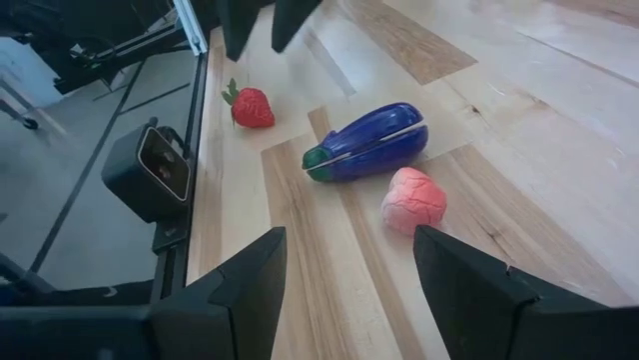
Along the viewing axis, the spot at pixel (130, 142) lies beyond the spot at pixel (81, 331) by 16 cm.
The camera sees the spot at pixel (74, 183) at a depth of 214 cm.
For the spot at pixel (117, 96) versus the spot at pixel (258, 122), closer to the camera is the spot at pixel (258, 122).
